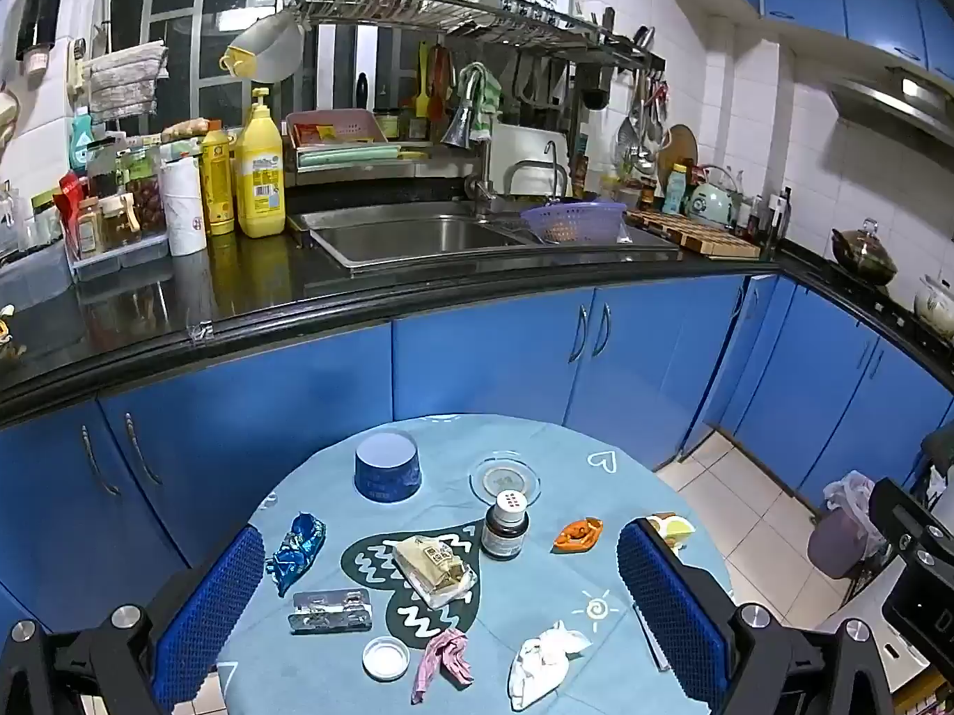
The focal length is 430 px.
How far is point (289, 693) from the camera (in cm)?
29.0
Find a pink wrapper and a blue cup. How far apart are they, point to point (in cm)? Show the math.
Pink wrapper: pixel (447, 649), depth ≈ 32.1 cm
Blue cup: pixel (389, 476), depth ≈ 45.9 cm
Gap across the image ≈ 14.2 cm
Depth gap = 45.9 − 32.1 = 13.8 cm
Total distance = √(gap across the image² + depth gap²) = √(14.2² + 13.8²) = 19.8 cm
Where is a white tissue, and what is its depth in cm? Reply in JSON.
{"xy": [540, 668], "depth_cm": 30.9}
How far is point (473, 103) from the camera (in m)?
0.670
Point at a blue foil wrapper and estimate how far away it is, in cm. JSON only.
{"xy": [296, 554], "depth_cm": 38.9}
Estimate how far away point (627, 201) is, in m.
1.201
